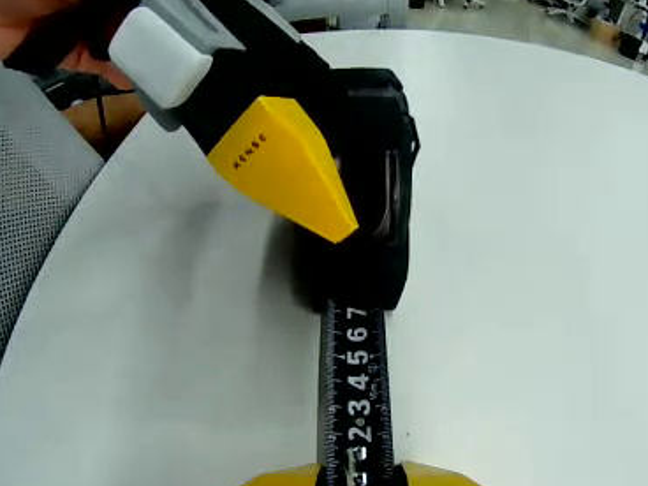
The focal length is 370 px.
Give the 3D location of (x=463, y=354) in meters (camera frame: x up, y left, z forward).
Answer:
(-0.045, -0.058, 0.141)

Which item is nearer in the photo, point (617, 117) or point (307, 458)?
point (307, 458)

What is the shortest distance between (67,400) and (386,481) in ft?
0.508

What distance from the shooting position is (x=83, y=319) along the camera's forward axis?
17.4cm

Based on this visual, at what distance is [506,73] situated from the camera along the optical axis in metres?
0.330

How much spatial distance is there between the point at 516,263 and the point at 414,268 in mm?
53

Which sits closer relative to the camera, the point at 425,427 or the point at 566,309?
the point at 425,427

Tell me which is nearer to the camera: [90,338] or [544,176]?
[90,338]

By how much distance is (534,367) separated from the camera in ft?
0.435

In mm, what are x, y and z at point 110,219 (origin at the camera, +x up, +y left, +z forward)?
(20, 148, 229)

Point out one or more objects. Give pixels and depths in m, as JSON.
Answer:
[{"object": "blade", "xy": [354, 393], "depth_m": 0.120}, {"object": "case", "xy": [365, 184], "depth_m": 0.125}]

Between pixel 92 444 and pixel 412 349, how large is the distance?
151 mm

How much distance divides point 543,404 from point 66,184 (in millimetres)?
358

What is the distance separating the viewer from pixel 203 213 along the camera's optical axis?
21.7 cm

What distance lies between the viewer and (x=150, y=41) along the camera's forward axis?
0.088m

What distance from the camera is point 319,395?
0.450 feet

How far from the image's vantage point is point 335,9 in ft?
2.742

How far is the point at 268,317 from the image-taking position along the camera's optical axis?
164mm
